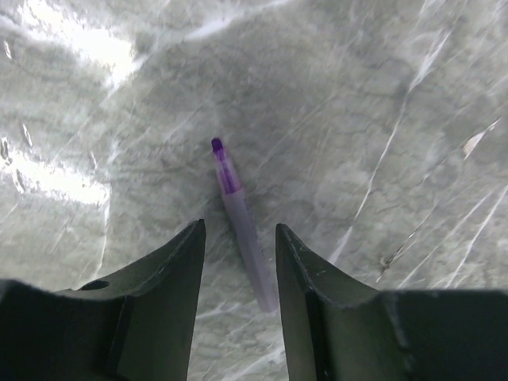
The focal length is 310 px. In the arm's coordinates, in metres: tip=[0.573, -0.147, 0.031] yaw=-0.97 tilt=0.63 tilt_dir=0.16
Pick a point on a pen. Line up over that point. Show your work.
Pen: at (232, 190)
Spot straight below the gripper: (239, 227)
Gap right in the image ≈ -0.004 m
Gap up in the image ≈ 0.019 m
Image right, in the arm's axes = (cos(yaw), sin(yaw)) = (cos(-0.97), sin(-0.97)) = (0.565, -0.825)
Image up, in the arm's axes = (-sin(yaw), cos(yaw)) = (0.825, 0.565)
Move = gap right × image right + gap up × image up = -0.004 × (0.565, -0.825) + 0.019 × (0.825, 0.565) = (0.013, 0.014) m
Target = tip + move = (0.573, -0.147) + (0.013, 0.014) = (0.586, -0.133) m
Length of the move = √(0.013² + 0.014²) = 0.019 m
Lined up to begin with (within 0.02 m)? 0.019 < 0.02, so yes
